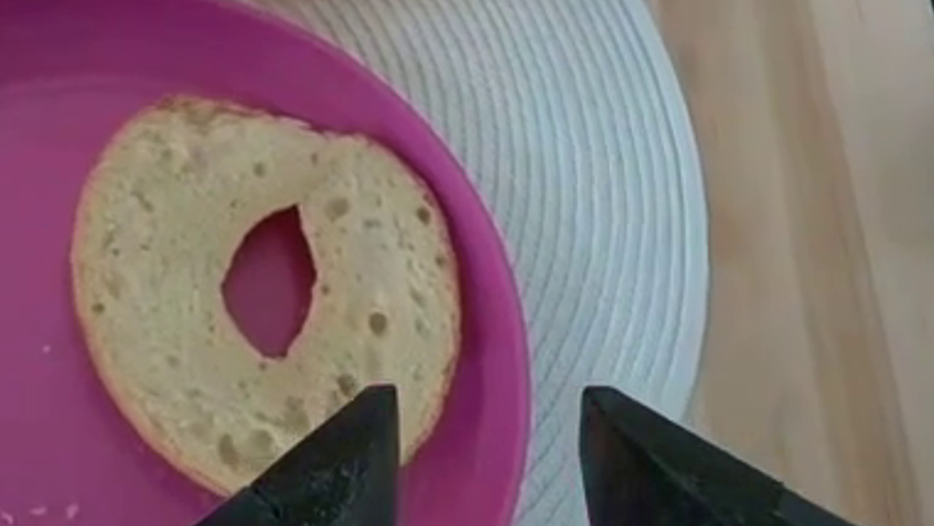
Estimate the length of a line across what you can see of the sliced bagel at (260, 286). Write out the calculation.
True size: about 9.2 cm
Opposite edges: (77, 313), (454, 259)
Size in the image = sqrt((454 - 77)^2 + (313 - 259)^2) = 381 px
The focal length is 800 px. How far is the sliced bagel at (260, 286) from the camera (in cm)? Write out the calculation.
Distance = focal length * true size / size in the image = 800 * 9.2 / 381 = 19.3 cm
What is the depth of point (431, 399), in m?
0.190
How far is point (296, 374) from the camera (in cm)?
18.4
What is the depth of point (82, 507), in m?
0.178
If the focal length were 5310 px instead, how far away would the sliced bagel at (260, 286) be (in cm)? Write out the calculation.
Distance = focal length * true size / size in the image = 5310 * 9.2 / 381 = 128.2 cm
